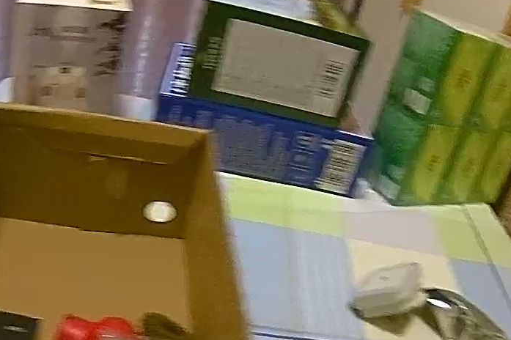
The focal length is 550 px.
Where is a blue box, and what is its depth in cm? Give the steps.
Position in the image: (262, 146)
Opposite edges: (162, 85), (355, 184)
Size in the image = √((355 − 162)² + (184 − 85)²) = 217 px
Physical size ≈ 28.3 cm
Depth = focal length × physical size / size in the image = 550 × 28.3 / 217 = 71.7 cm
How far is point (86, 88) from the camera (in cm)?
64.3
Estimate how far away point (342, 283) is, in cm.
58.1
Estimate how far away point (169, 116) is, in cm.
65.4
